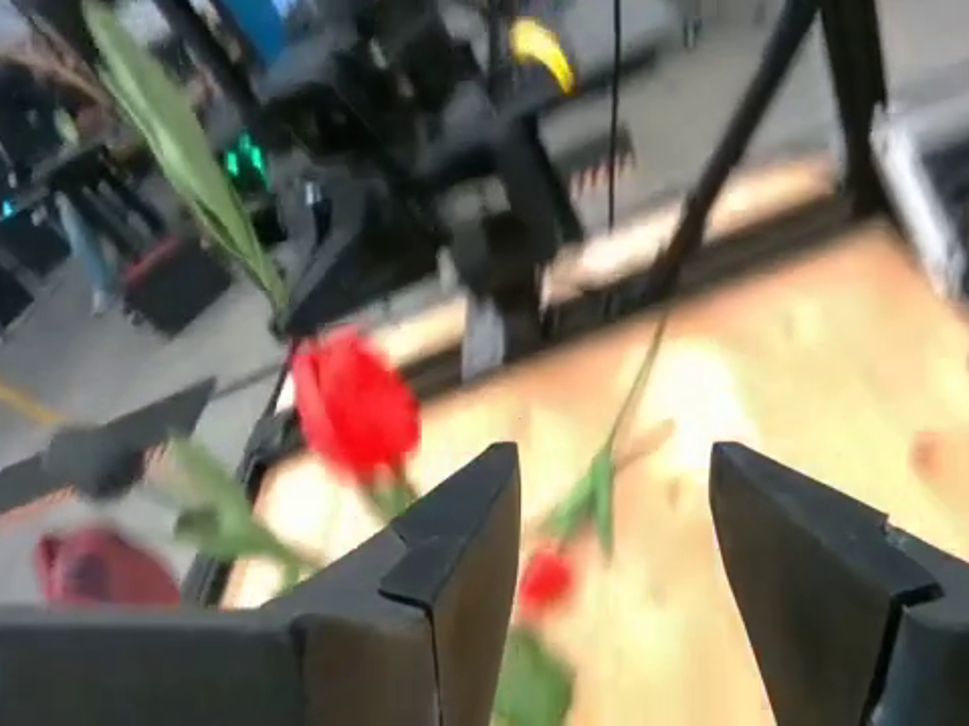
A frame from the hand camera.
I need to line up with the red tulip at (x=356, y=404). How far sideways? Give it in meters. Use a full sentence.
In the left-right direction, the red tulip at (x=356, y=404) is displaced from the claw by 0.073 meters to the left.
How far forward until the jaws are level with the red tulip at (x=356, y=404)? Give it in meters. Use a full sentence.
Ignoring sideways offset, the red tulip at (x=356, y=404) is ahead of the fingertips along the gripper's pointing direction by 0.092 meters.
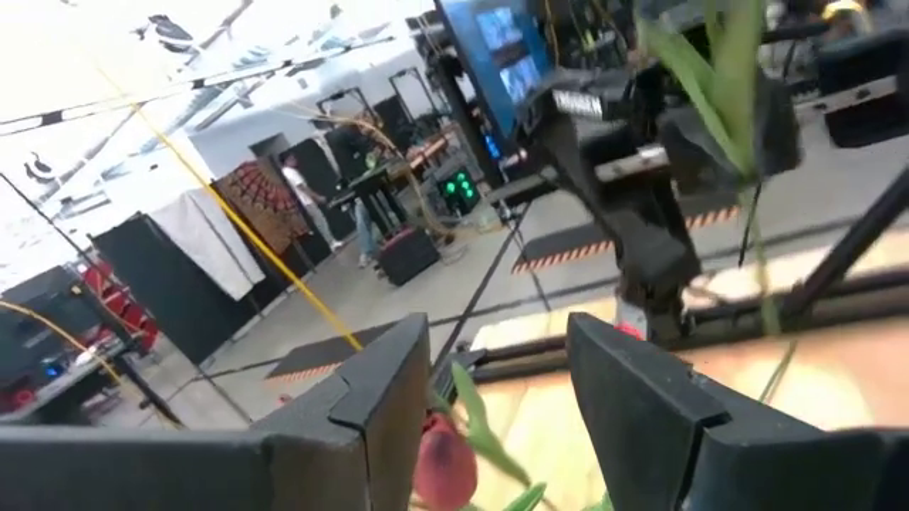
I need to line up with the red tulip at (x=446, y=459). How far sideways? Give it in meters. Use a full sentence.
In the left-right direction, the red tulip at (x=446, y=459) is displaced from the claw by 0.016 meters to the left.
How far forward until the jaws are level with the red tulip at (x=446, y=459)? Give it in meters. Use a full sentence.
Ignoring sideways offset, the red tulip at (x=446, y=459) is ahead of the fingertips along the gripper's pointing direction by 0.071 meters.
